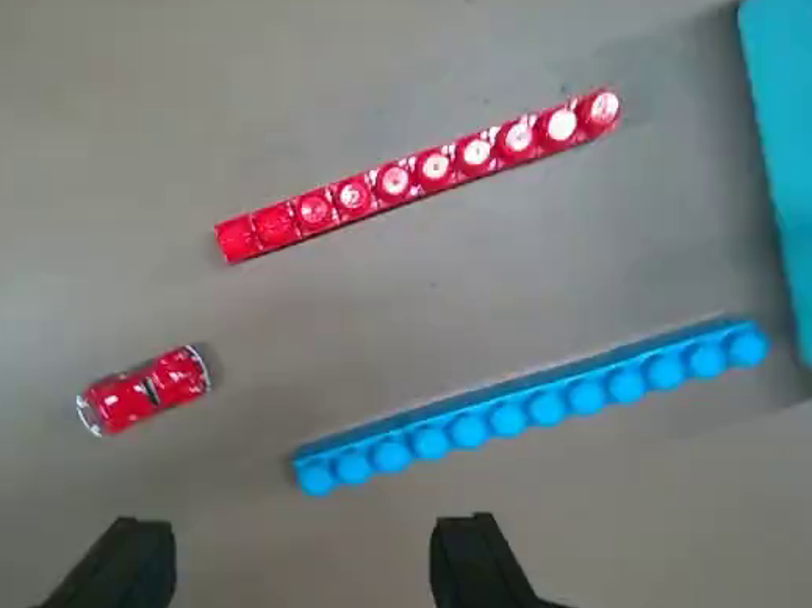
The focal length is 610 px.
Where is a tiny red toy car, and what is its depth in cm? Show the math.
Pixel: (174, 379)
Edge pixels: (133, 368), (153, 414)
Size in pixels = √((153 - 133)² + (414 - 368)²) = 50 px
Physical size ≈ 4.1 cm
Depth = focal length × physical size / size in pixels = 610 × 4.1 / 50 = 50.0 cm
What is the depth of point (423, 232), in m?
0.496
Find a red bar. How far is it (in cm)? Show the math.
Pixel: (524, 138)
Edge pixels: (219, 244), (620, 106)
Size in pixels = √((620 - 219)² + (244 - 106)²) = 424 px
Physical size ≈ 30.6 cm
Depth = focal length × physical size / size in pixels = 610 × 30.6 / 424 = 44.0 cm
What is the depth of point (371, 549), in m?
0.546
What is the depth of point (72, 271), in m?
0.510
